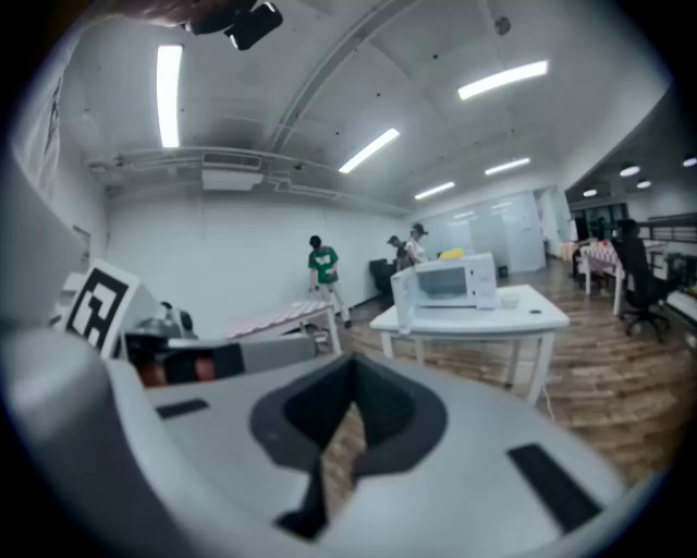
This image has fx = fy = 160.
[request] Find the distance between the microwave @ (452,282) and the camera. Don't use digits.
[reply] Ninety-eight centimetres
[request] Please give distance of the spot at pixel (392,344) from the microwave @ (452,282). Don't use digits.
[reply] Fifty-seven centimetres
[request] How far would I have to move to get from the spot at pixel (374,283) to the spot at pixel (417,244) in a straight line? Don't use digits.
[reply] Two hundred forty-nine centimetres
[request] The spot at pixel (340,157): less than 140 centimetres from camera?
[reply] No
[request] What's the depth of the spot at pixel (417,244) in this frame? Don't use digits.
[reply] Two hundred thirty-five centimetres
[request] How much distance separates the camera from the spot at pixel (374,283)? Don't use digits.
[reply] Four hundred seventy-one centimetres
